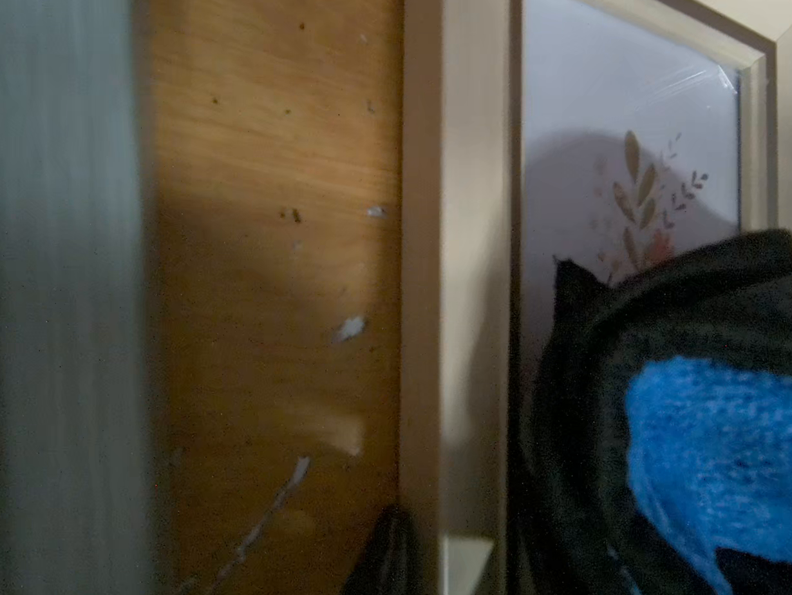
Q: From the end effector's own viewpoint, up or down to point at the cloth located at (778, 459)?
A: up
Q: Could you work out how far sideways the hand needs to shift to line up with the cloth located at (778, 459) in cm? Count left as positive.
A: -6.0
Q: What's the camera depth reading for the cloth located at (778, 459) in cm?
A: 7.8
